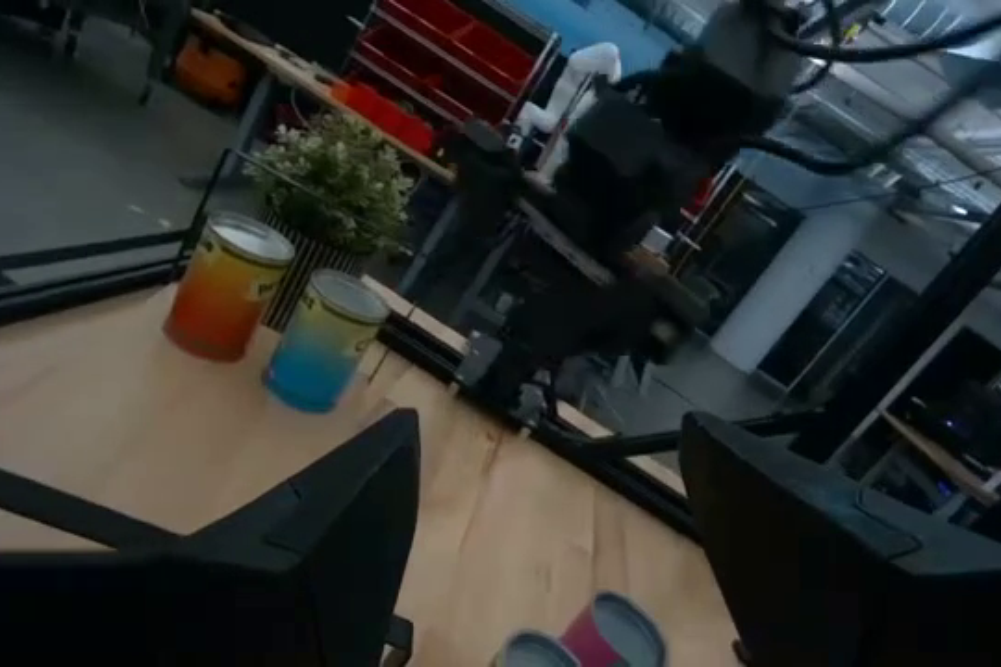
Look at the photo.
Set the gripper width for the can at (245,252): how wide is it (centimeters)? My estimate is 6.2 centimeters.
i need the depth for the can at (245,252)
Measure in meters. 0.443 meters from the camera.
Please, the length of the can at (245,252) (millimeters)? Roughly 113 millimeters at its longest.
